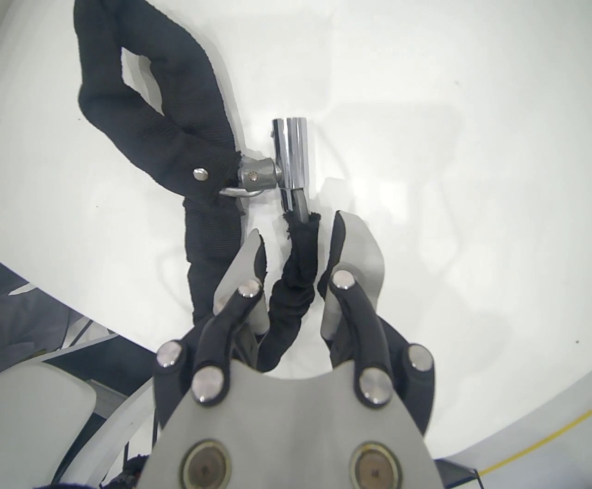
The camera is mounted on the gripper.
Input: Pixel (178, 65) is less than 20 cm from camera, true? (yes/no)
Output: Yes.
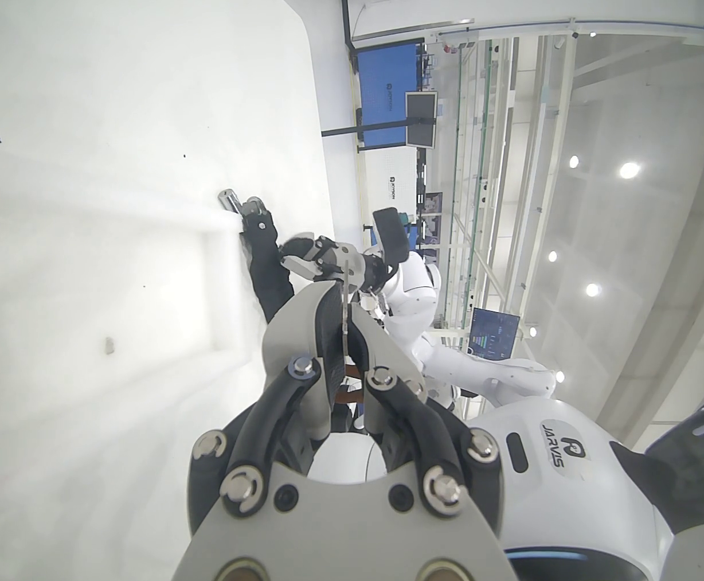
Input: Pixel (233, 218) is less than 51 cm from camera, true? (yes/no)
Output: Yes.
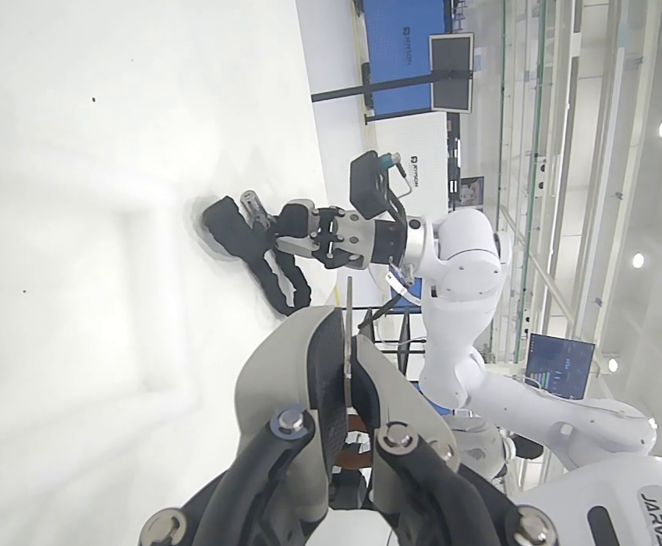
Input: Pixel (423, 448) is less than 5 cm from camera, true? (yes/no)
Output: No.
